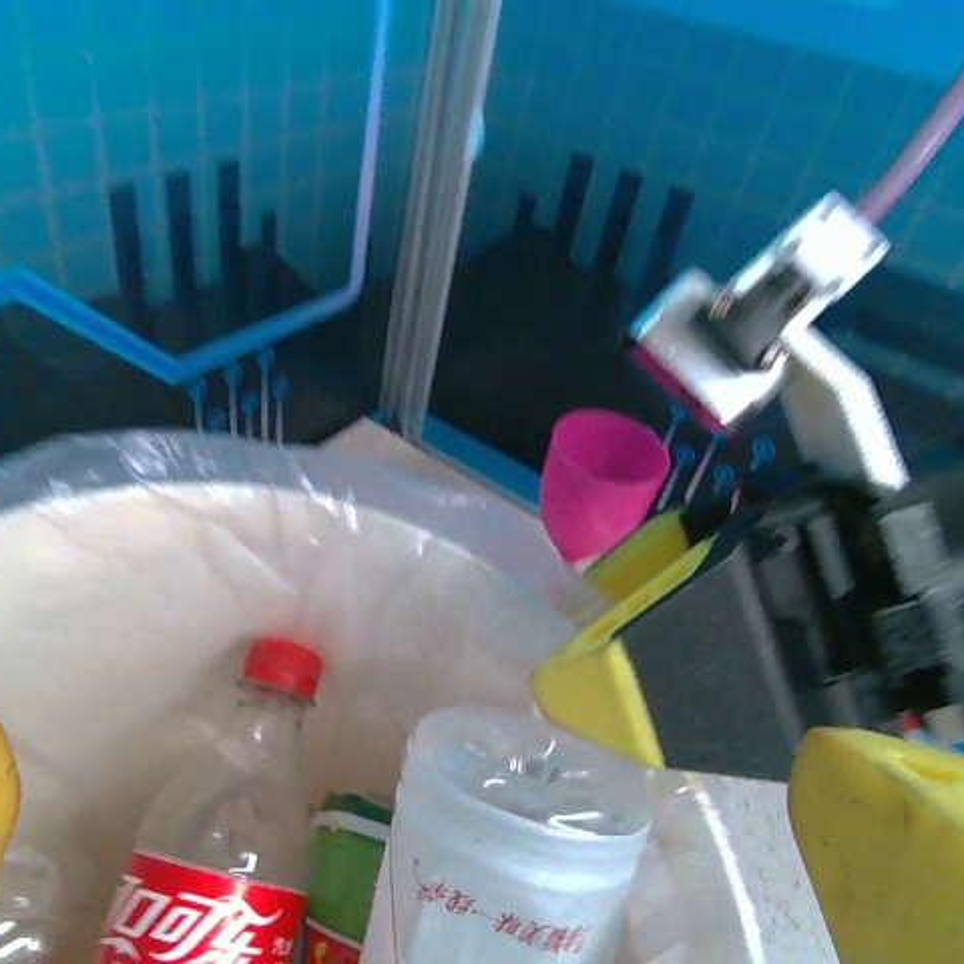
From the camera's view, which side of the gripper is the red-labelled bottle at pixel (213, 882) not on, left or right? right
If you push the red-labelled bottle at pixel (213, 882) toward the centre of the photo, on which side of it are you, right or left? left
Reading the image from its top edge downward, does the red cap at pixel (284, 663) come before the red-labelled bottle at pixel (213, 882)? yes
